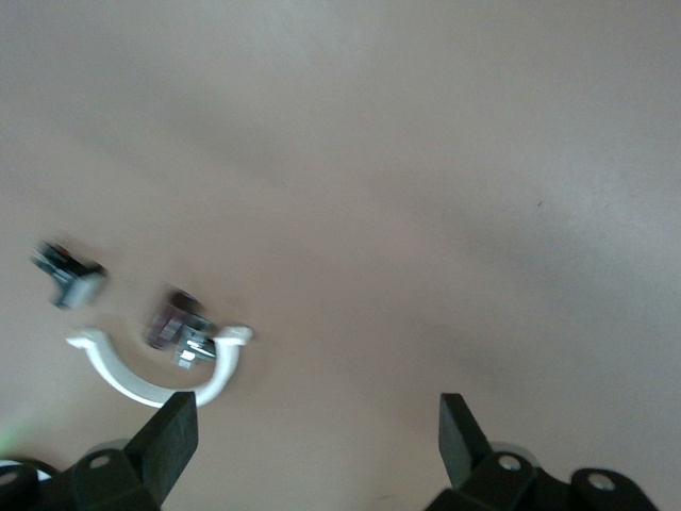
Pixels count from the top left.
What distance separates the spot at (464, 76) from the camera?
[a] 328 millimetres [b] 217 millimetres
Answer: a
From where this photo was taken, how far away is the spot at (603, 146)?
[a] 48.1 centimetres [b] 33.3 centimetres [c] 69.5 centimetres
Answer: b
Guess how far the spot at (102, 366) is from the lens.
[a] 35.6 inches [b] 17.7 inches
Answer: b
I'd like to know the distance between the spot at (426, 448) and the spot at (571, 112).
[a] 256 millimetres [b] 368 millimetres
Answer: b
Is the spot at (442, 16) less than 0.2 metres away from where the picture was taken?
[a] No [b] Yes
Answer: a
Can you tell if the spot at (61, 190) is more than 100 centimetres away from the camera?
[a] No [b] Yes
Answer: a
